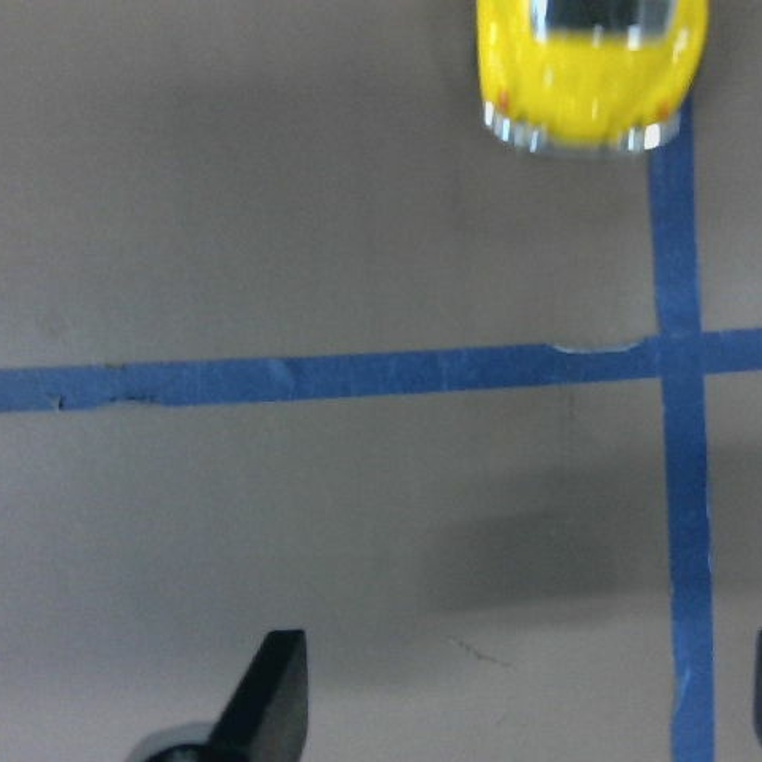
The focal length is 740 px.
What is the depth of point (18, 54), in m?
0.16
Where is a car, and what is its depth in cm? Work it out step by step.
Location: (592, 72)
Edges: (480, 76), (694, 76)
Apparent span = 694 − 480 = 214 px
Physical span ≈ 4.2 cm
Depth = focal length × physical span / apparent span = 740 × 4.2 / 214 = 14.5 cm
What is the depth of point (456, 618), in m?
0.18
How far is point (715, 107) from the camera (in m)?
0.17
